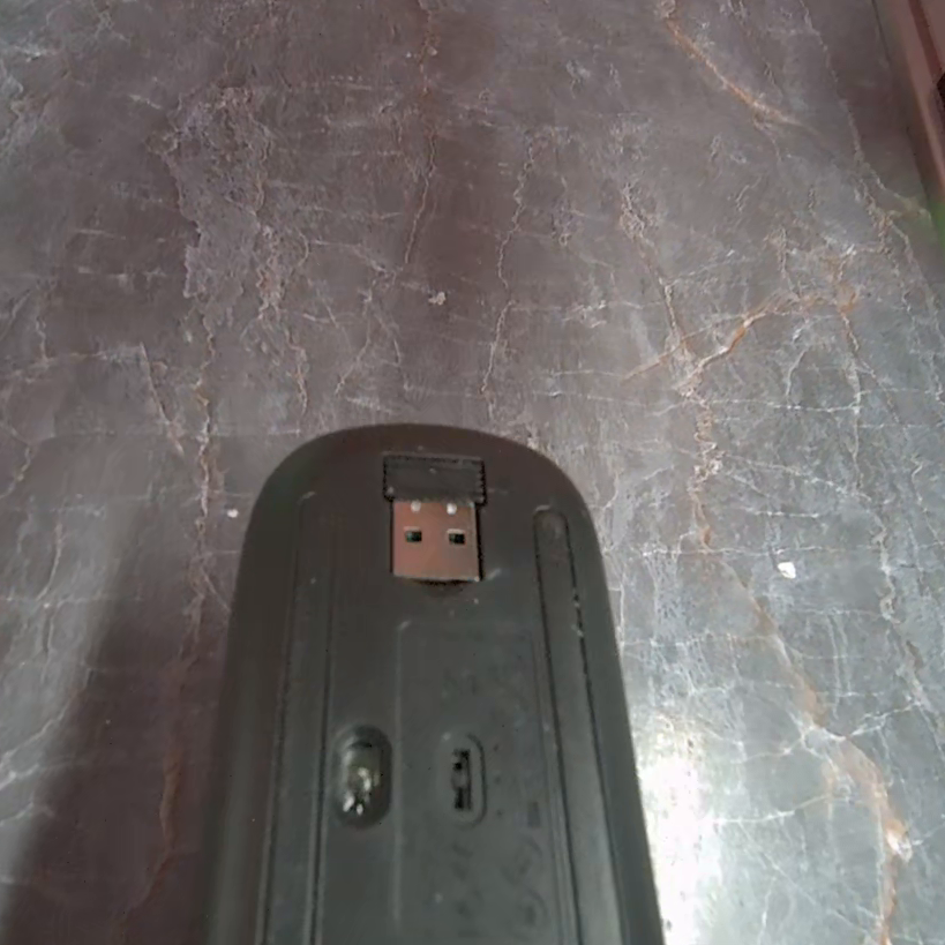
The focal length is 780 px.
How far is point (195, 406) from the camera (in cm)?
20.5
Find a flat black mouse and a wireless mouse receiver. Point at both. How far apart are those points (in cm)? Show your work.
Flat black mouse: at (436, 763), depth ≈ 9.0 cm
Wireless mouse receiver: at (436, 520), depth ≈ 10.9 cm
Difference in the image plane ≈ 2.7 cm
Depth difference = 10.9 - 9.0 = 1.9 cm
Total distance = √(difference in the image plane² + depth difference²) = √(2.7² + 1.9²) = 3.3 cm
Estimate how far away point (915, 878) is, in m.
0.177
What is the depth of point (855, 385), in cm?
25.4
